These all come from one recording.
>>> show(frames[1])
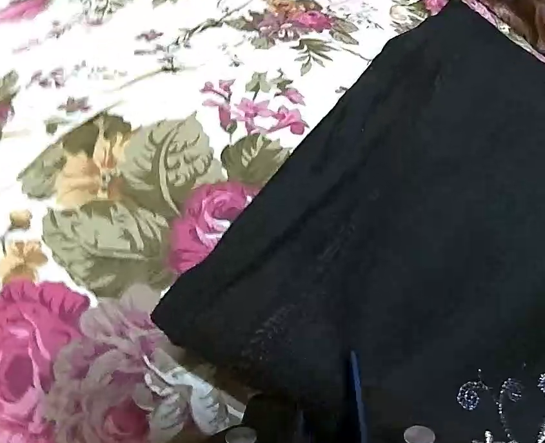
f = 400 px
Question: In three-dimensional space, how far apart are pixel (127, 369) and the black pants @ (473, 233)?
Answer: 15.8 cm.

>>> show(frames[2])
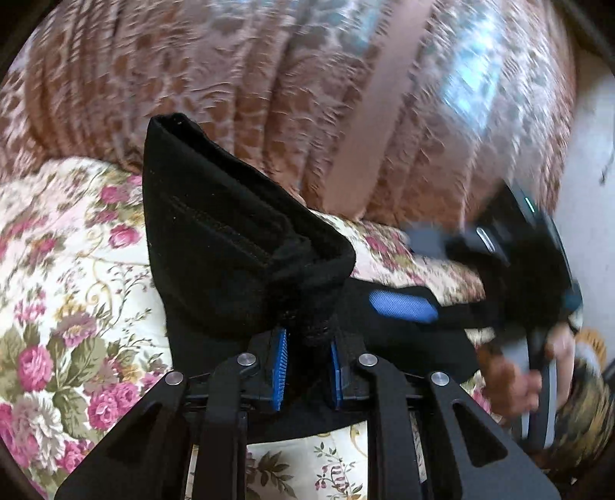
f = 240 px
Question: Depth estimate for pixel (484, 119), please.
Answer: 44.9 cm.

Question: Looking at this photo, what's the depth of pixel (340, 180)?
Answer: 56.1 cm.

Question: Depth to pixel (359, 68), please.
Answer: 40.9 cm.

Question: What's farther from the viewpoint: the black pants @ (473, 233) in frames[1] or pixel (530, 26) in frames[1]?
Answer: Pixel (530, 26) in frames[1].

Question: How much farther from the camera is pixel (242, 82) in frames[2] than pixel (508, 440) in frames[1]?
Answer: 25.1 cm.

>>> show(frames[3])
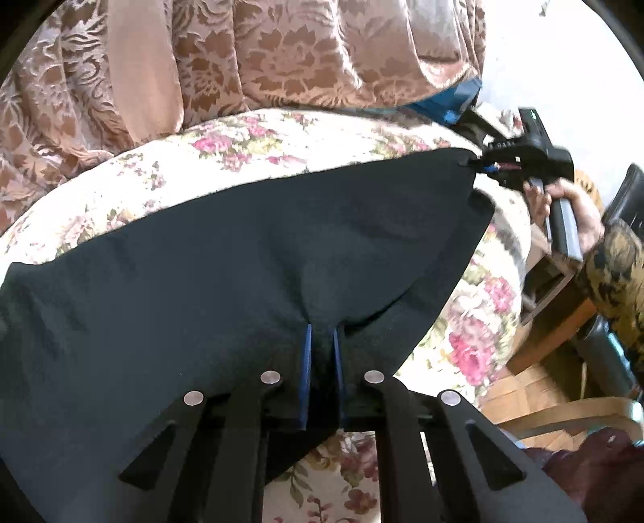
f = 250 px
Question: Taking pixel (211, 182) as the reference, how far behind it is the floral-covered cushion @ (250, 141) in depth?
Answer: 8.5 cm.

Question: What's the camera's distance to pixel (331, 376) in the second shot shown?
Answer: 7.5 cm.

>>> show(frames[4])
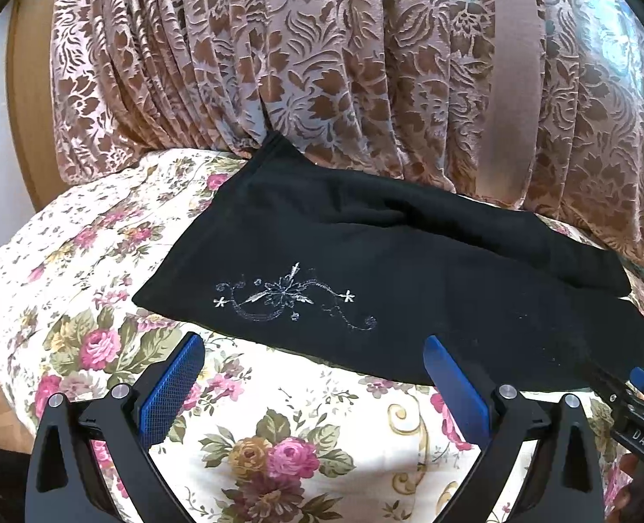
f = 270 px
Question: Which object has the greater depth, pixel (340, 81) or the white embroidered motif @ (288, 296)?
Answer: Pixel (340, 81).

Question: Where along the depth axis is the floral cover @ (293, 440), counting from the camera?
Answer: 15.7 cm.

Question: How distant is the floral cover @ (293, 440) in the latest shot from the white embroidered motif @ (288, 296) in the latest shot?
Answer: 13.2 cm.

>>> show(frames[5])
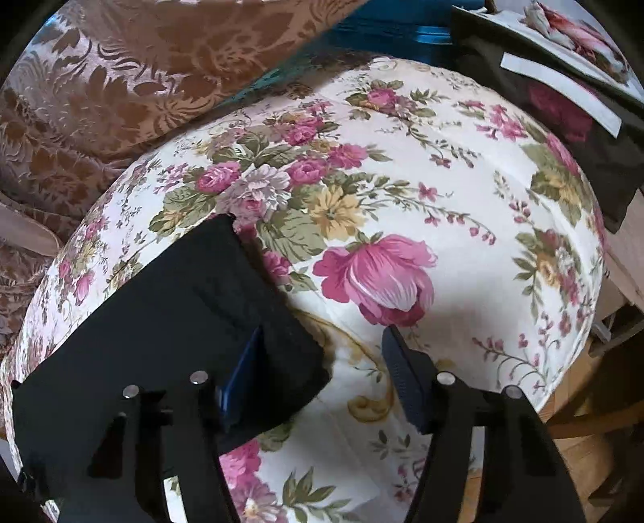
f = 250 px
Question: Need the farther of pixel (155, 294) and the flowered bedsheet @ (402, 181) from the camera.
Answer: The flowered bedsheet @ (402, 181).

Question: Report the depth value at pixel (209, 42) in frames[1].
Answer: 23.6 cm.

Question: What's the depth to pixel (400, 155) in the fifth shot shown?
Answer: 18.9 cm.

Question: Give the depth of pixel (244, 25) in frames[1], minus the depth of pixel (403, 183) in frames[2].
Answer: -35.9 cm.

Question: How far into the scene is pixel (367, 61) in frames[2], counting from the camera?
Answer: 38.6 cm.

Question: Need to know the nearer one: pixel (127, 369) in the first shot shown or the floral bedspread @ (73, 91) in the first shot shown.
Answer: Pixel (127, 369) in the first shot shown.

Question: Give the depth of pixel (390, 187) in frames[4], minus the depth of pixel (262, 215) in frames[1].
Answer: 20.1 cm.

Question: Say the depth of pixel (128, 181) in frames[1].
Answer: 15.6 cm.

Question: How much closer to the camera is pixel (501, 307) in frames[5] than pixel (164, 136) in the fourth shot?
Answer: 39.7 cm.

